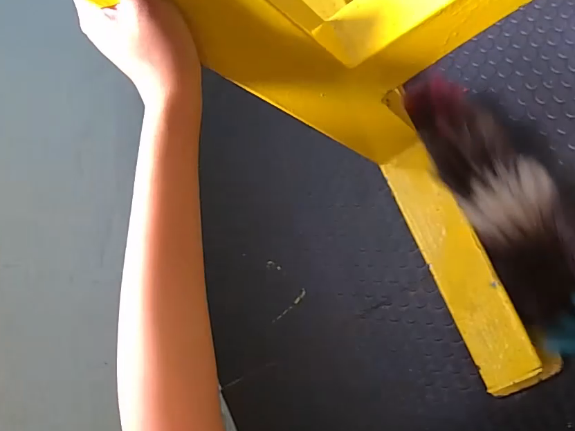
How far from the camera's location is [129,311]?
209mm

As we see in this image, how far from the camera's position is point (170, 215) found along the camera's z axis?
0.708 feet

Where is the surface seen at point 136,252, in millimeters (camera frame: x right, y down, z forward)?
(-80, 19, 212)

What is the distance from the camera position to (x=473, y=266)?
1.262 ft

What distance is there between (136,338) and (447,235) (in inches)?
12.45

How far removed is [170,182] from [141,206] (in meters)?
0.020

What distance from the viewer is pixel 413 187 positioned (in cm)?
43.6

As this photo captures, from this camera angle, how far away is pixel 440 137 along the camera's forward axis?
1.368 ft

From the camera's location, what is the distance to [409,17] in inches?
10.96

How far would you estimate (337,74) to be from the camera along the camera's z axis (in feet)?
0.986

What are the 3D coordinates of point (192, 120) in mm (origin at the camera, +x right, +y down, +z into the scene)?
(-54, -52, 231)

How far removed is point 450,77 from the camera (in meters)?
0.489

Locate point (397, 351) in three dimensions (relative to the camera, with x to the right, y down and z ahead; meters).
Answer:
(0.131, 0.171, 0.501)

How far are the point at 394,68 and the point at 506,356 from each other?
11.21 inches

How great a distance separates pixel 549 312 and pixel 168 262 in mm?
315

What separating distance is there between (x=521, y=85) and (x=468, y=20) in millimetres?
205

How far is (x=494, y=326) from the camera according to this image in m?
0.366
